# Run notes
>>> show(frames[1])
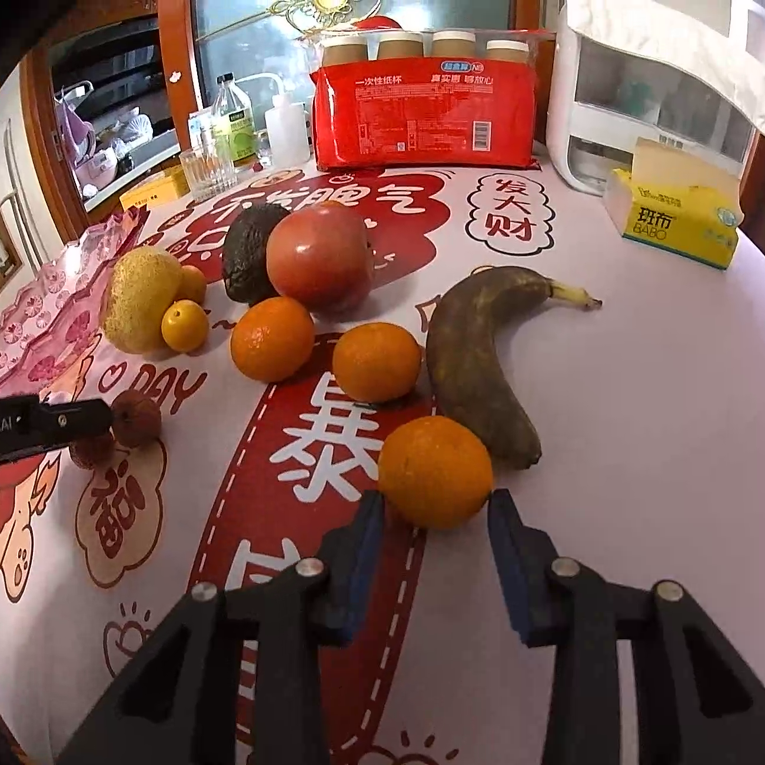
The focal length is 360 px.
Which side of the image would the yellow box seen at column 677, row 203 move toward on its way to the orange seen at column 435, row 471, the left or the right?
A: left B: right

A

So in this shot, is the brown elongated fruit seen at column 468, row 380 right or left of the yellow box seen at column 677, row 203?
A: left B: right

A

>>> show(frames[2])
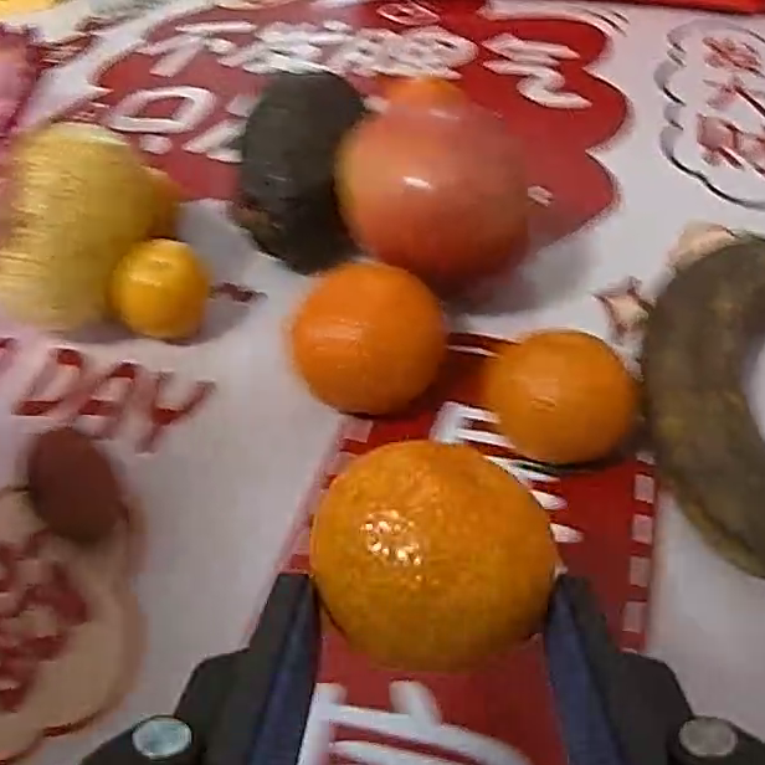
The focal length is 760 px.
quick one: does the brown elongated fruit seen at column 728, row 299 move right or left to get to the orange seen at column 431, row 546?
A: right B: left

B

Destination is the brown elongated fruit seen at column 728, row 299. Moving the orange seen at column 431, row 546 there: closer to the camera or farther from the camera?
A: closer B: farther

B

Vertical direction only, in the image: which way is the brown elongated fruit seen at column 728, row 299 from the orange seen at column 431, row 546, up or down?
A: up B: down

A

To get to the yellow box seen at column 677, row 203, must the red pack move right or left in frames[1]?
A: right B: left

A

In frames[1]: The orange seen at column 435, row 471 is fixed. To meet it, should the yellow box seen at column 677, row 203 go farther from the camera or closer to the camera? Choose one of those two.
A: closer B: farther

A

